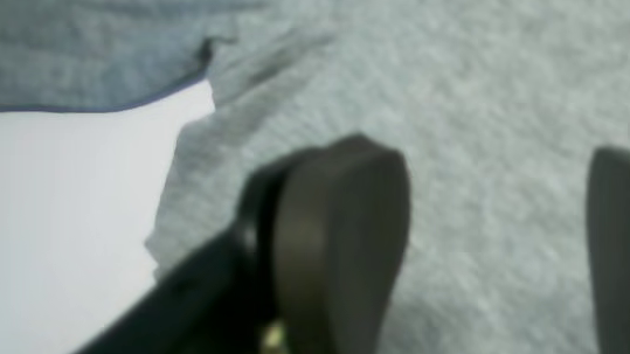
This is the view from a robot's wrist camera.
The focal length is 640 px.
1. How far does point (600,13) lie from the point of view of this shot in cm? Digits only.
18.5
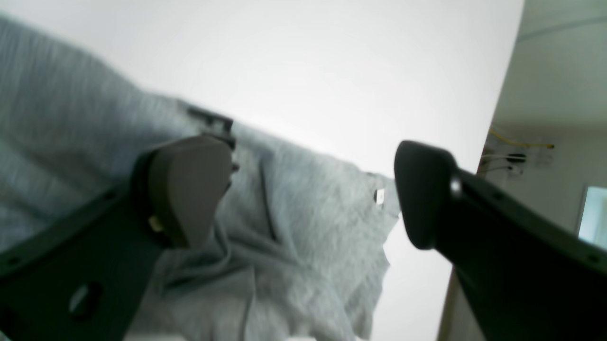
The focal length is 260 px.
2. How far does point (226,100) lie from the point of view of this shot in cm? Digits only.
21.5
